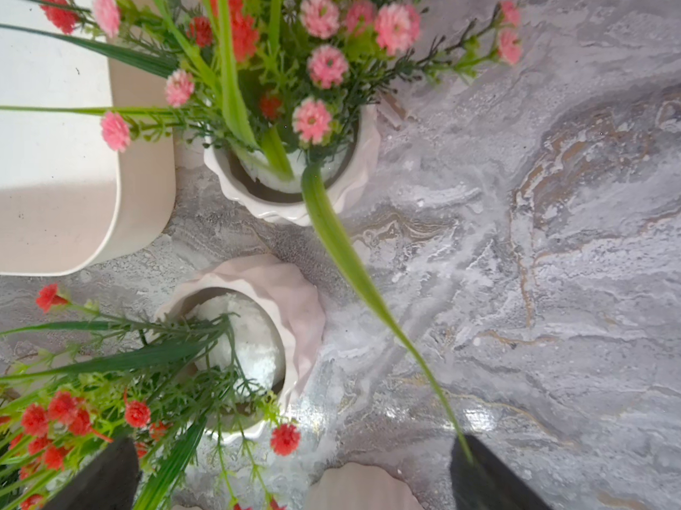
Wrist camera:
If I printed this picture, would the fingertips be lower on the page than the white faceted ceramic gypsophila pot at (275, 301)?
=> yes
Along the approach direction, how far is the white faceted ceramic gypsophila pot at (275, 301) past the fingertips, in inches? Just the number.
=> 3.6
